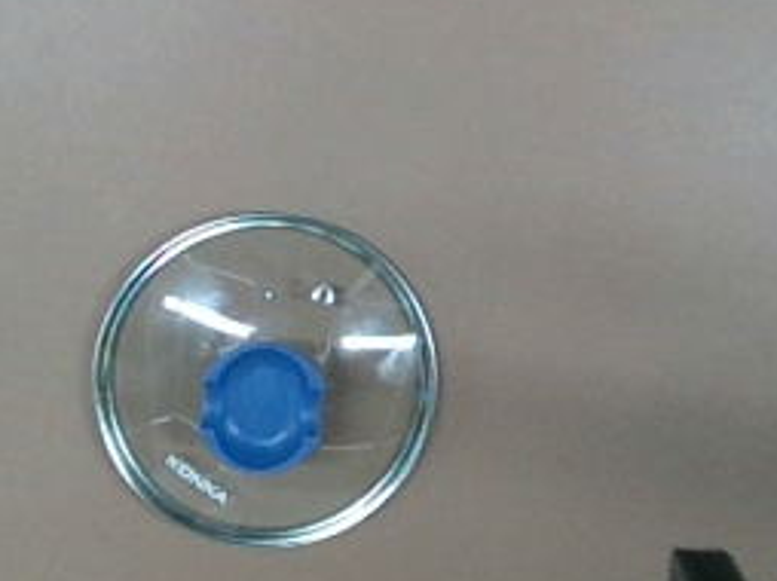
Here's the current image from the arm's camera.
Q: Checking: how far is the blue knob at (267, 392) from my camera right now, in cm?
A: approx. 55.0 cm
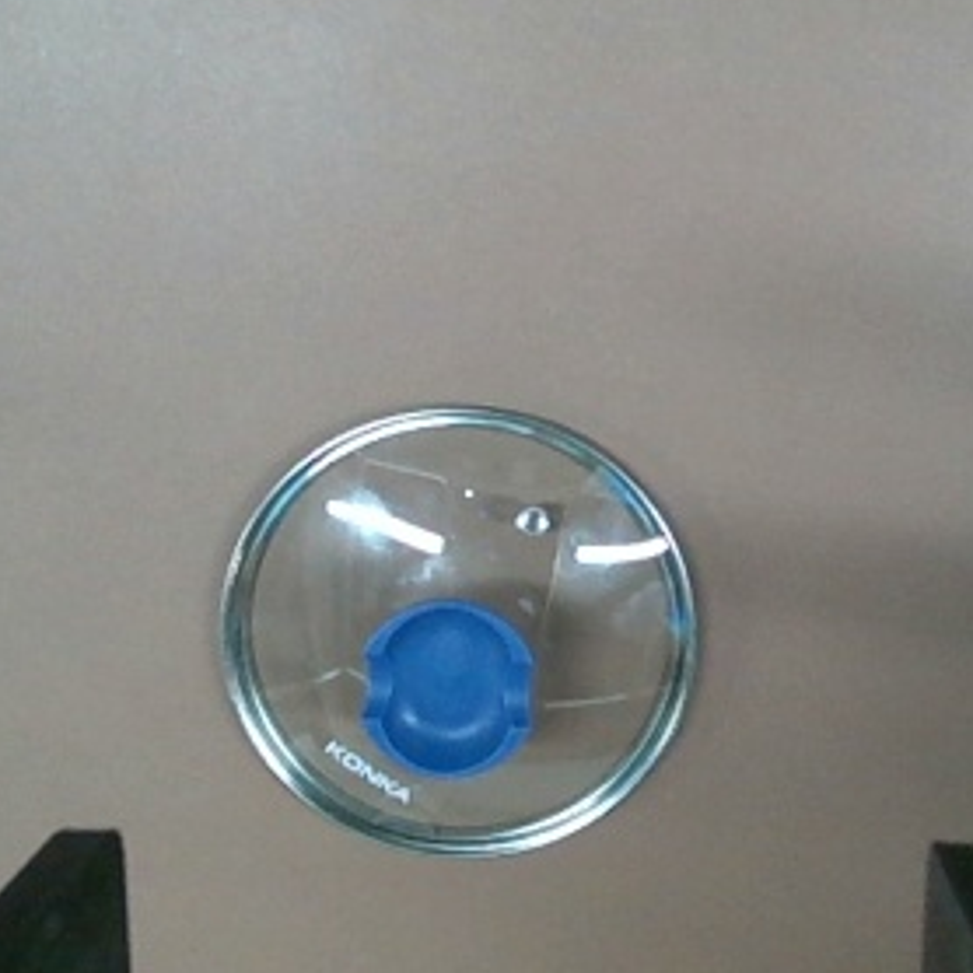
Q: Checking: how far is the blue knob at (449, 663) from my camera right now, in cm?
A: approx. 45.0 cm
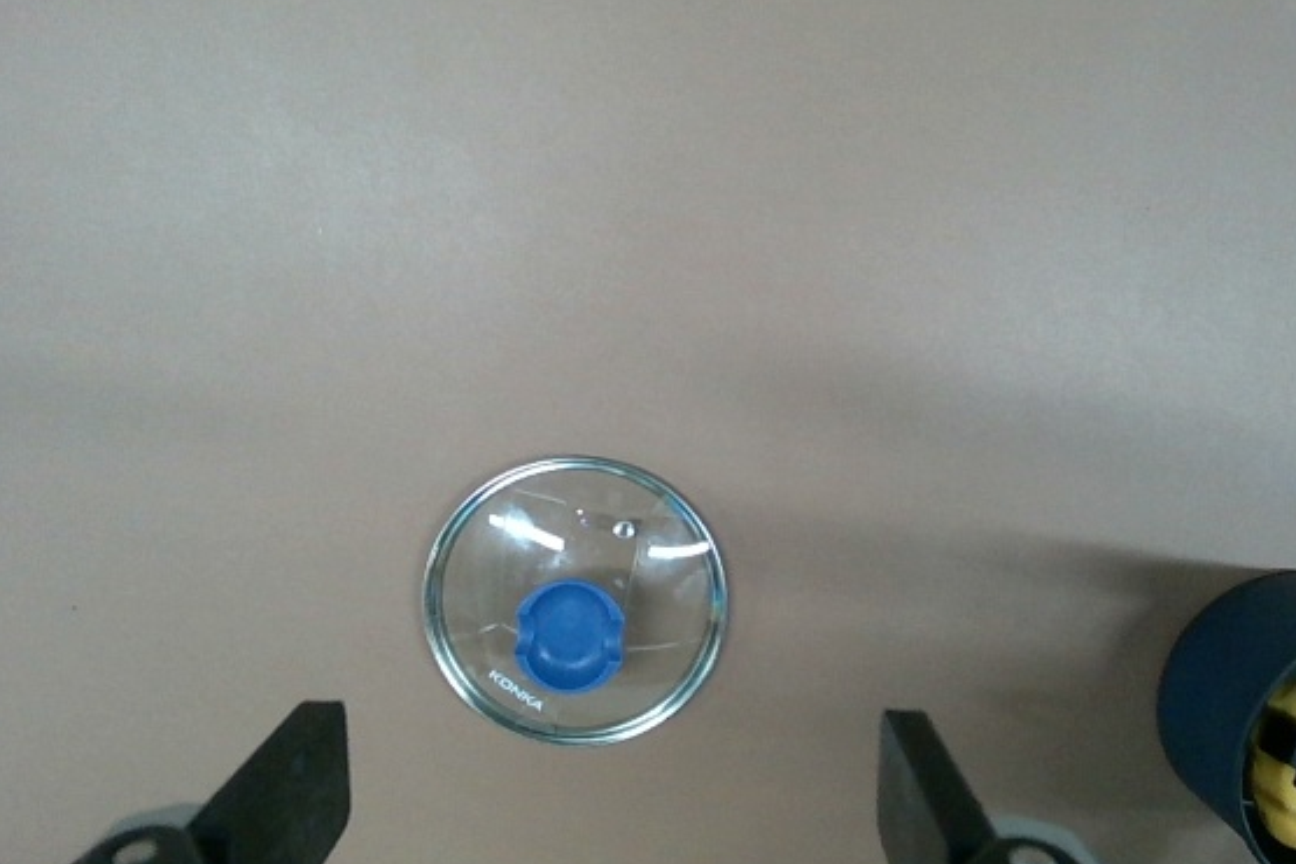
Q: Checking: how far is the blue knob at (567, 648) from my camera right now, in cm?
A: approx. 47.1 cm
